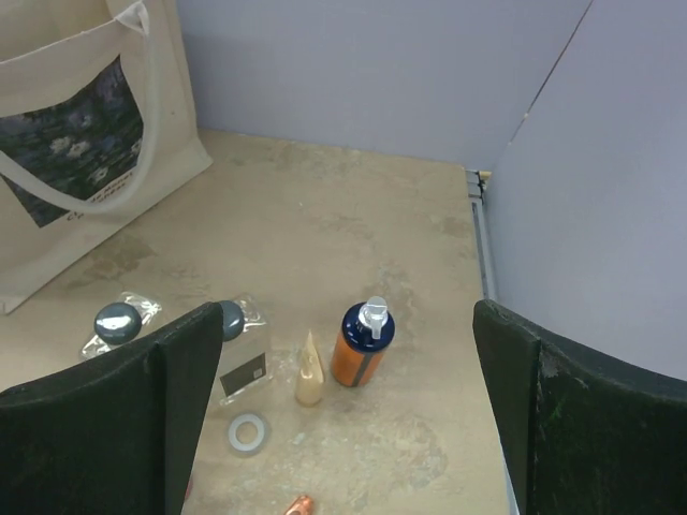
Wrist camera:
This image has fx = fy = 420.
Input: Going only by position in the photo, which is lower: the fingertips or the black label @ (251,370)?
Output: the black label @ (251,370)
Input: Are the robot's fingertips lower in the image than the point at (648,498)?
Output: no
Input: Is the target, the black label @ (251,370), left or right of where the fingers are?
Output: left
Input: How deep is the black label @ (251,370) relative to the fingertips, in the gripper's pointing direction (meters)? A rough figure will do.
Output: about 0.11 m
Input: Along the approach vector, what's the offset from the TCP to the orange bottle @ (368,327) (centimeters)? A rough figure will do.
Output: about 12 cm
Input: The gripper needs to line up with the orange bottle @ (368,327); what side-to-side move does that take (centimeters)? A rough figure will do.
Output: 2 cm right
